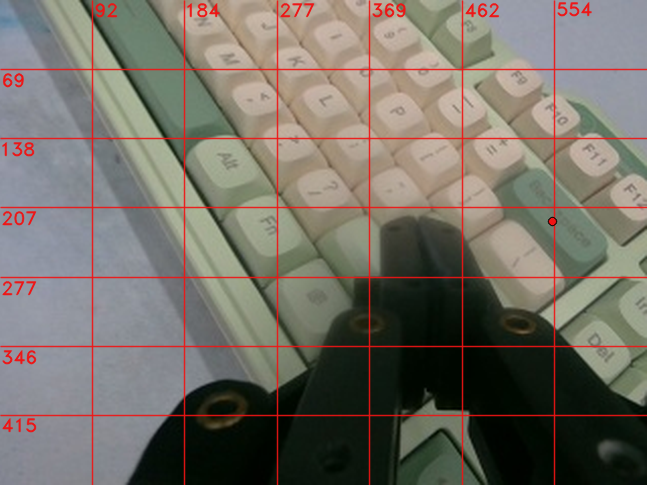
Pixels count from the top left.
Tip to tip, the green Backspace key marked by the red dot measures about 36 mm.
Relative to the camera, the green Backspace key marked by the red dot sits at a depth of 132 mm.
